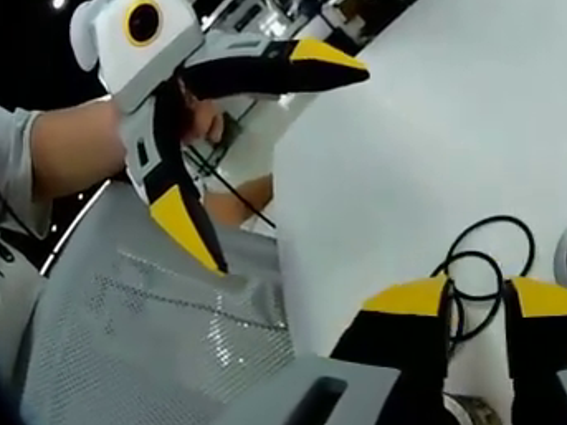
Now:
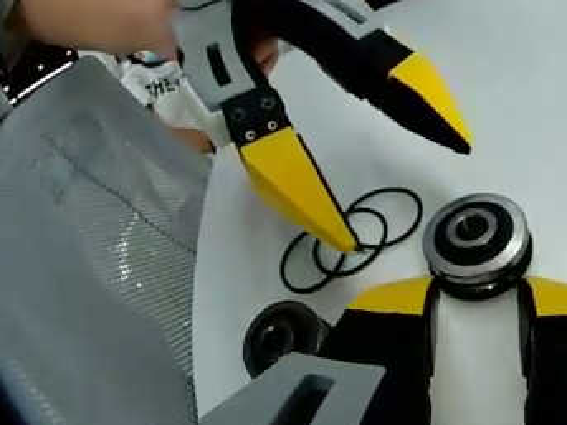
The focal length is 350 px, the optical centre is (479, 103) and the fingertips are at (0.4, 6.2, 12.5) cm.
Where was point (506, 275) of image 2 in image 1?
out of view
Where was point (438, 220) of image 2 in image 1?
[566, 249]
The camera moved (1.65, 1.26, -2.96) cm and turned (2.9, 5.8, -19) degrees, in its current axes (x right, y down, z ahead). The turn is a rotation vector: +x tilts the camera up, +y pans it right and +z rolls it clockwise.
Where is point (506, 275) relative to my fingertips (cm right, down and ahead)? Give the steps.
Same point in image 1: out of view, so can't triangulate
Estimated depth: about 11.7 cm
Right of the camera: about 1.0 cm
Down from the camera: about 6.3 cm
Offset = (right, down, depth) - fingertips = (1.0, 6.3, 11.7) - (0.4, 6.2, 12.5) = (0.6, 0.1, -0.8) cm
If I closed now, would that point be between the fingertips? yes
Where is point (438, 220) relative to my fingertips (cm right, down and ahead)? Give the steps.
Same point in image 1: (566, 249)
Lens distortion: too large to triangulate
Estimated depth: about 13.7 cm
Right of the camera: about -1.7 cm
Down from the camera: about 4.8 cm
Offset = (right, down, depth) - fingertips = (-1.7, 4.8, 13.7) - (0.4, 6.2, 12.5) = (-2.1, -1.4, 1.2) cm
If I closed now, would that point be between the fingertips? maybe
